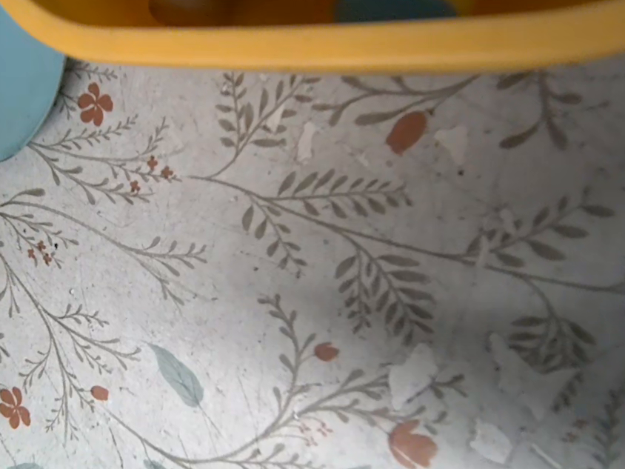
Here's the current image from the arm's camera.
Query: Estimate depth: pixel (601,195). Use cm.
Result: 14.4 cm
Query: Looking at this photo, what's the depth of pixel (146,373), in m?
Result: 0.169 m
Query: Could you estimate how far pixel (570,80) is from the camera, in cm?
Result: 14.5 cm
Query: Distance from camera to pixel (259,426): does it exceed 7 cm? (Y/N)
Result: Y
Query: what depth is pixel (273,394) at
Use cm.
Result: 16.0 cm
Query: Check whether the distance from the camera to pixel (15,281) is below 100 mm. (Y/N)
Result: N
